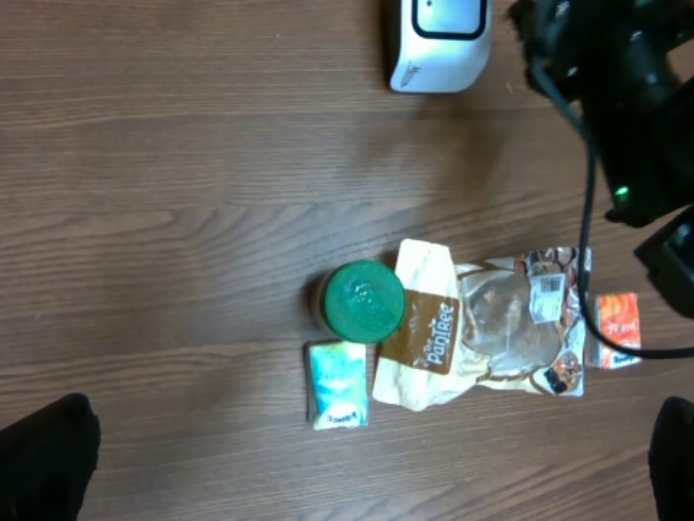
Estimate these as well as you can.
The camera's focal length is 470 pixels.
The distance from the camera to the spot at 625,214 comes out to 30.4 centimetres.
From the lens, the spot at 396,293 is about 37.4 centimetres away.
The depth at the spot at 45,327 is 39.8 centimetres.
